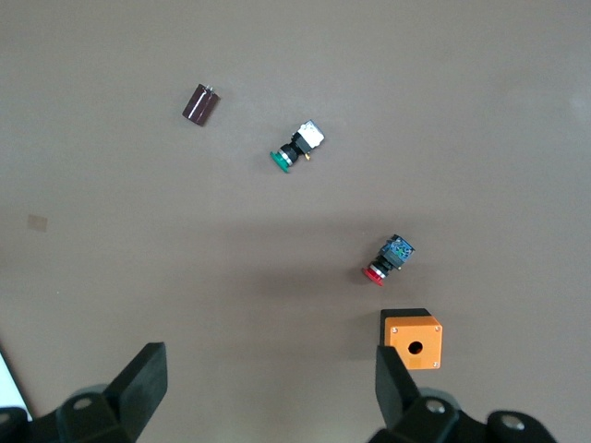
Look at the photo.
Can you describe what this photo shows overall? A few small parts are spread out on a plain greyish-beige surface, including a dark brown cylinder, one part with a green end and one with a red end. An orange and black box with a round dark hole sits near the lower right. Two black gripper fingers reach in from the bottom edge.
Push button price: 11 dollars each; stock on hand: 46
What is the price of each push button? Each push button costs 11 dollars.
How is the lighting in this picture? Fairly even, with soft shadows
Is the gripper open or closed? Open
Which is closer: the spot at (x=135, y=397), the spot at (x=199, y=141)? the spot at (x=135, y=397)
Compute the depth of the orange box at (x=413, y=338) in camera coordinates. 52.5 cm
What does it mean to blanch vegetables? Boil them briefly, then chill in ice water
